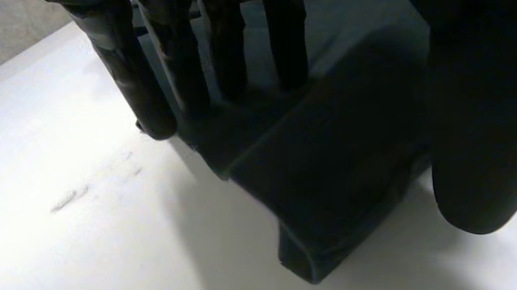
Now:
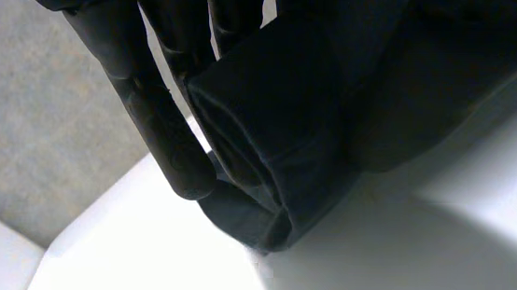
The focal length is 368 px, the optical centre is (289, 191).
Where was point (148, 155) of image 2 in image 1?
[48, 37]
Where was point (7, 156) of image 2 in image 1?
out of view
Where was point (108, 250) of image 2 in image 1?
[2, 107]
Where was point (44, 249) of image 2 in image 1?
out of view
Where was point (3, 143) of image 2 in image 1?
out of view
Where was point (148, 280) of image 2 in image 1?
[46, 118]
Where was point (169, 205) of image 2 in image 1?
[69, 70]
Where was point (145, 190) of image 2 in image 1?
[43, 63]
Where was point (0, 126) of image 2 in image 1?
out of view
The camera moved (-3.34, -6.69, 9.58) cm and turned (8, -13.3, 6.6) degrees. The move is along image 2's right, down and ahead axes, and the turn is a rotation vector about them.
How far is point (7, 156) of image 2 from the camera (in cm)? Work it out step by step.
Same point in image 1: out of view, so can't triangulate
Estimated depth ≈ 58.0 cm
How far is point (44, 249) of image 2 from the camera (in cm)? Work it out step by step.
Same point in image 1: out of view, so can't triangulate
Estimated depth ≈ 63.2 cm
